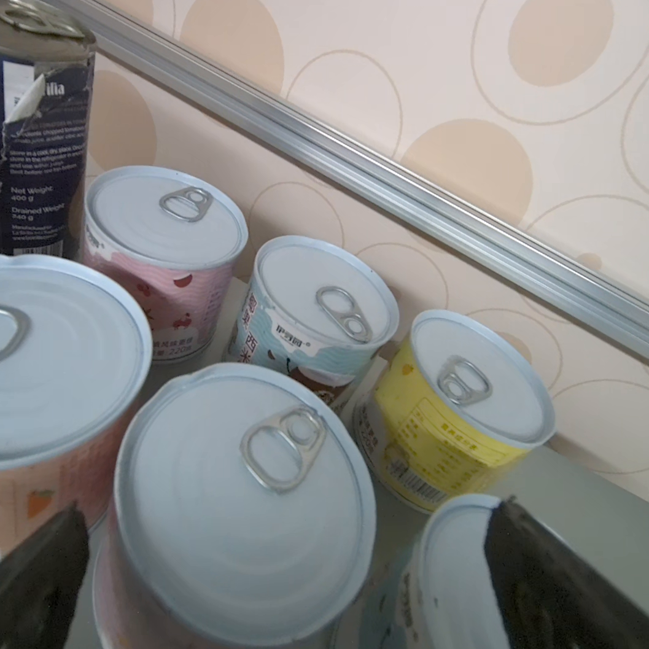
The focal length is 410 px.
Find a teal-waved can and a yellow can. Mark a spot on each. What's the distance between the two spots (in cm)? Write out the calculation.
Teal-waved can: pixel (319, 315), depth: about 18.4 cm
Yellow can: pixel (455, 414), depth: about 17.0 cm
Difference across the image: about 6.6 cm
Depth difference = 18.4 - 17.0 = 1.4 cm
Distance = sqrt(difference across the image^2 + depth difference^2) = sqrt(6.6^2 + 1.4^2) = 6.7 cm
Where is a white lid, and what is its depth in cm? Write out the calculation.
Location: (250, 558)
Opposite edges: (145, 405), (346, 606)
Span in pixels = sqrt((346 - 145)^2 + (606 - 405)^2) = 284 px
Actual span: about 7.1 cm
Depth = focal length * actual span / span in pixels = 410 * 7.1 / 284 = 10.2 cm
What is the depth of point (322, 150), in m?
0.338
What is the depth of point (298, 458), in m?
0.127
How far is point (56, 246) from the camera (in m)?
0.208
